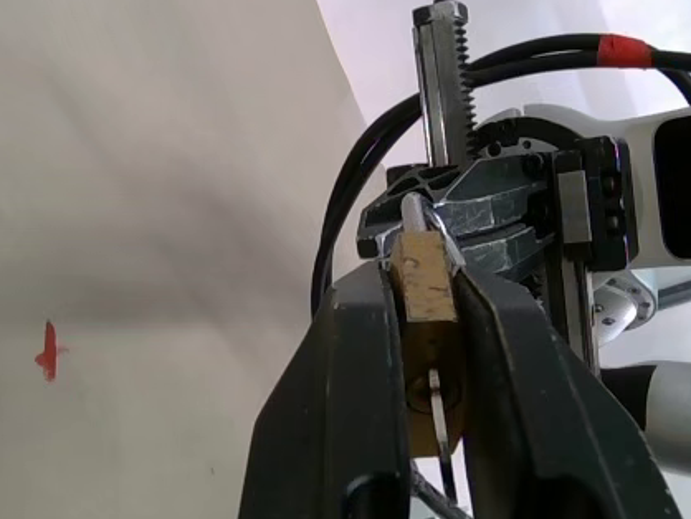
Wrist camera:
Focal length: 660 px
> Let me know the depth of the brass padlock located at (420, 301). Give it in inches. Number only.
3.5
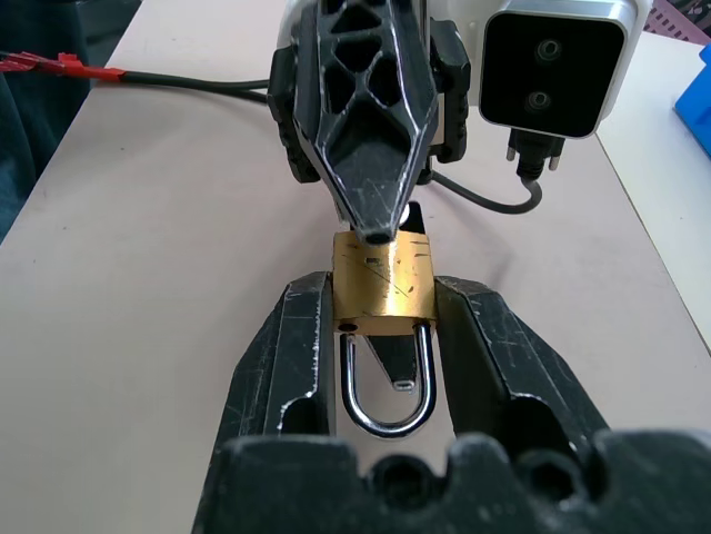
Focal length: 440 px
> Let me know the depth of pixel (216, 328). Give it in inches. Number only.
8.1
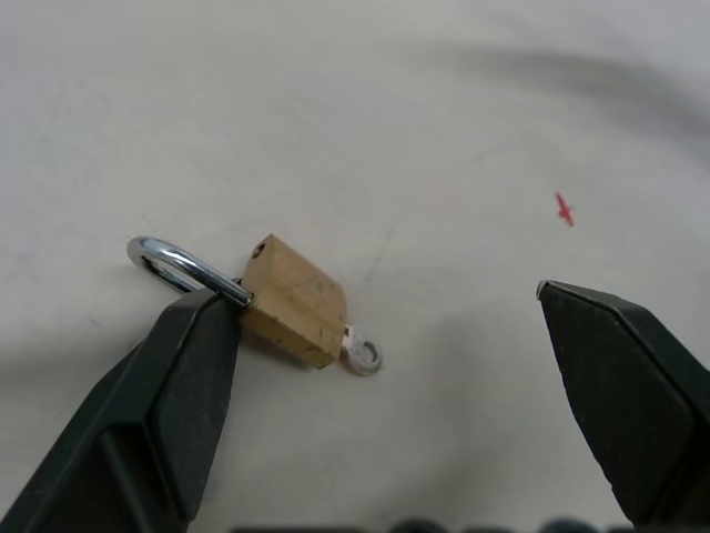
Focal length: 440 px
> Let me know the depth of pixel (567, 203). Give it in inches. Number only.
6.8
